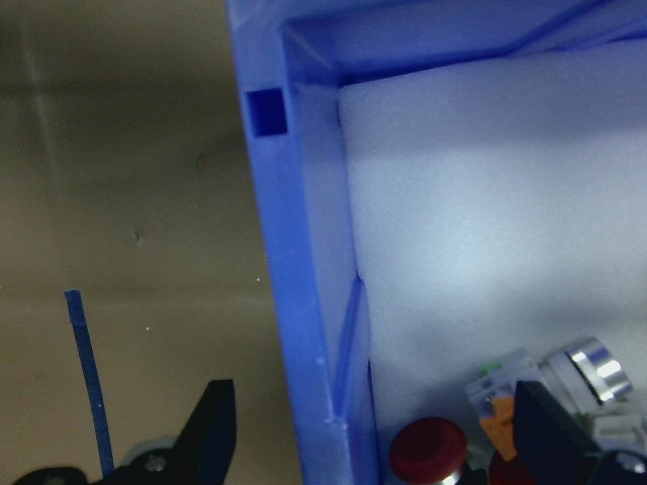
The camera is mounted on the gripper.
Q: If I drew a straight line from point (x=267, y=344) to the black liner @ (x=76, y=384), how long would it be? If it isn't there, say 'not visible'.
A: not visible
Q: Find a white foam liner and give the pixel. If it isn't there, say 'not visible'.
A: (x=485, y=231)
